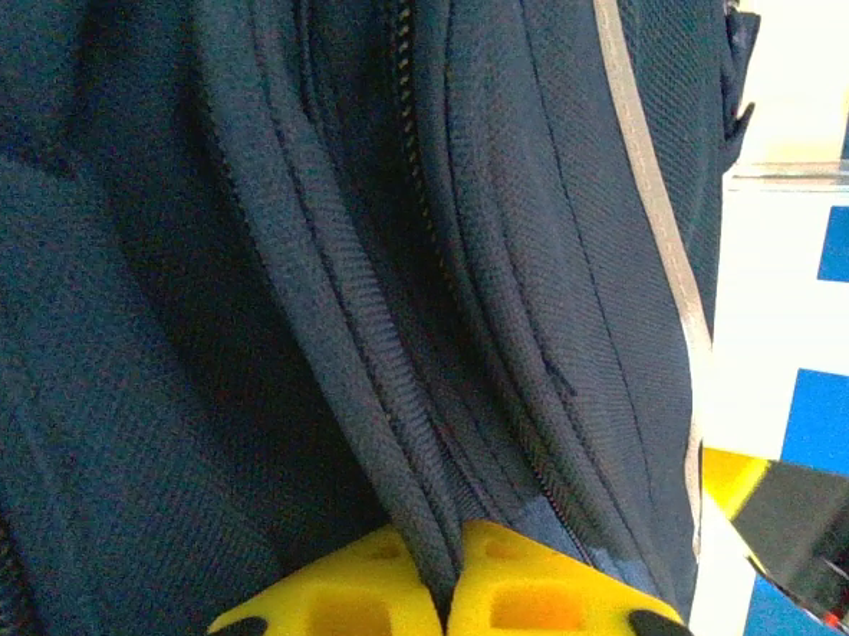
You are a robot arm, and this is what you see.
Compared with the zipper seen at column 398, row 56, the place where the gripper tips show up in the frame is lower.
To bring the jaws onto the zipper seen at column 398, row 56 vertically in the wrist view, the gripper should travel 2.9 inches up.
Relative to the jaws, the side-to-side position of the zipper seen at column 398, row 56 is 0.3 inches to the left.
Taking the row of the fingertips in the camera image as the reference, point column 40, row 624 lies below it.
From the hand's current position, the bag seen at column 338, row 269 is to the left.
